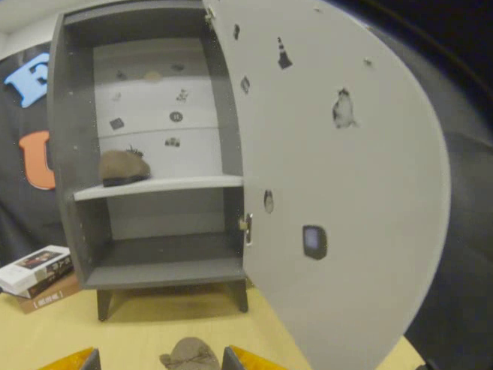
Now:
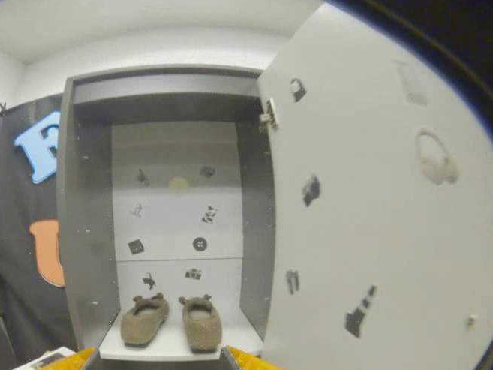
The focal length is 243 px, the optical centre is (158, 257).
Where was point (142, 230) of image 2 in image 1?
[121, 111]
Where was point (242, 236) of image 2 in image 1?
[214, 112]
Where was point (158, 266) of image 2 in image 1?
[138, 137]
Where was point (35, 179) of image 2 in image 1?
[24, 104]
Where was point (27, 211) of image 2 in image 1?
[17, 132]
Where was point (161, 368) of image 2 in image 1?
[148, 241]
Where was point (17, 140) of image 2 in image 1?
[7, 79]
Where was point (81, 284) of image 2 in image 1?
[64, 128]
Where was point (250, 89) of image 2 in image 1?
[200, 5]
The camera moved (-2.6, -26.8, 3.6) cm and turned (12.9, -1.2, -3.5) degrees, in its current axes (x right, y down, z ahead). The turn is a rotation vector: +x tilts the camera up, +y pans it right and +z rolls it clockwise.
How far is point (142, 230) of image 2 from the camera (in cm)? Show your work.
Same point in image 1: (121, 111)
Lens distortion: too large to triangulate
Depth ≈ 63.8 cm
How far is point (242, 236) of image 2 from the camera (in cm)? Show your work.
Same point in image 1: (214, 112)
Lens distortion: too large to triangulate
Depth ≈ 61.7 cm
